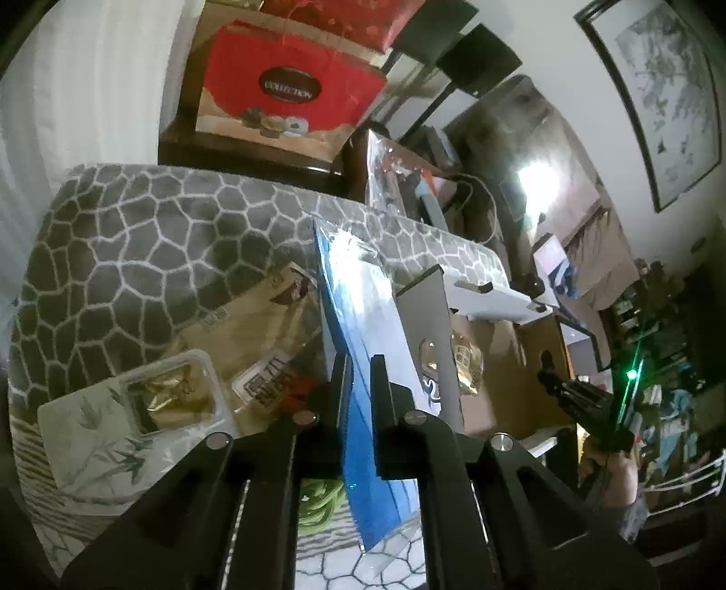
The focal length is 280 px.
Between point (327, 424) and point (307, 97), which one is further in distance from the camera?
point (307, 97)

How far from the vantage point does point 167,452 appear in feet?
0.308

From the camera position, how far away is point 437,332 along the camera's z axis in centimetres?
21.1

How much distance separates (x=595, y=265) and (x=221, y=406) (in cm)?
175.7

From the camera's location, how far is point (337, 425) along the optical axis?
0.078m

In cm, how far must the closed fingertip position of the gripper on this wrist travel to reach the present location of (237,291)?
11.6

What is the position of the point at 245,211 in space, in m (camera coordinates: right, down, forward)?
(-0.099, -0.070, 0.221)

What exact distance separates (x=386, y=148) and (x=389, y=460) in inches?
28.05

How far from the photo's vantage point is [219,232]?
0.202 m

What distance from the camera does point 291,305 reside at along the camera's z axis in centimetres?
16.2

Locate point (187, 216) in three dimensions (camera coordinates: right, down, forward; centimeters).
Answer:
(-14.1, -6.2, 19.1)

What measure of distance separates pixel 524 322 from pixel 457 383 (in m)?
0.239

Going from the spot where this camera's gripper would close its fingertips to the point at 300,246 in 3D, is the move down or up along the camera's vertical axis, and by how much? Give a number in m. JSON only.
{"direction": "up", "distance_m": 0.075}

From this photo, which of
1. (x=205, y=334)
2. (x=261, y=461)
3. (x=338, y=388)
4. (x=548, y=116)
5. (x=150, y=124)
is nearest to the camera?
(x=261, y=461)

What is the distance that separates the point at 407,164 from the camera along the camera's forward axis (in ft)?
2.265

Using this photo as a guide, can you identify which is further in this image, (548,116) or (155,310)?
(548,116)

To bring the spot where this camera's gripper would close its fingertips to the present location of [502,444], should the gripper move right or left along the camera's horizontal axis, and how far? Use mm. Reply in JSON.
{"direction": "right", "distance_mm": 41}

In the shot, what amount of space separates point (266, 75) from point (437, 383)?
522mm

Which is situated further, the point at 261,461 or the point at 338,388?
the point at 338,388

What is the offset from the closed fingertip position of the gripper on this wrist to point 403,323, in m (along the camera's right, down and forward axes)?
(0.039, -0.006, 0.122)

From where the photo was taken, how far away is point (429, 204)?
24.91 inches

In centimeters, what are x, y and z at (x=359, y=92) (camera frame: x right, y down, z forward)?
(-0.2, -37.3, 42.6)

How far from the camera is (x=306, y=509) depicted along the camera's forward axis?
12.5 cm

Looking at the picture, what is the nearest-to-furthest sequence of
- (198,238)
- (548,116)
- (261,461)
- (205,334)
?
1. (261,461)
2. (205,334)
3. (198,238)
4. (548,116)

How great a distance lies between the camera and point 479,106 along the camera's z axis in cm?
84.7

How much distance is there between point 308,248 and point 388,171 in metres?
0.501

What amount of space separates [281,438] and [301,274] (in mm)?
117
